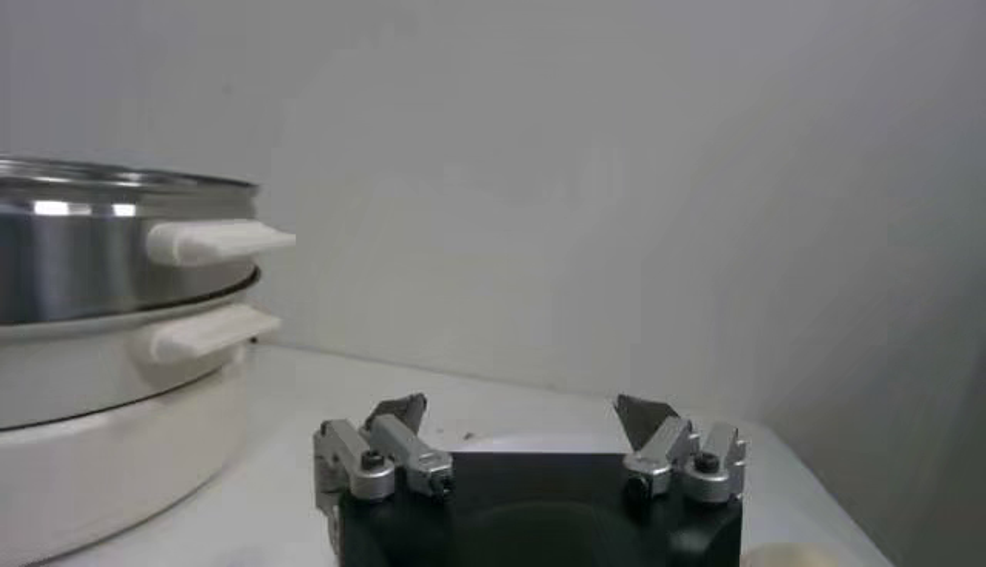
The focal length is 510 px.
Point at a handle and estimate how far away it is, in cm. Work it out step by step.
Pixel: (193, 242)
Edges: (145, 243), (293, 243)
Span in the image = 293 − 145 = 148 px
True span ≈ 8.9 cm
Distance = focal length × true span ÷ span in the image = 510 × 8.9 ÷ 148 = 30.7 cm
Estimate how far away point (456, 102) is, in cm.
59.0
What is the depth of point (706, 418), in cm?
60.8
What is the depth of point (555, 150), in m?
0.584
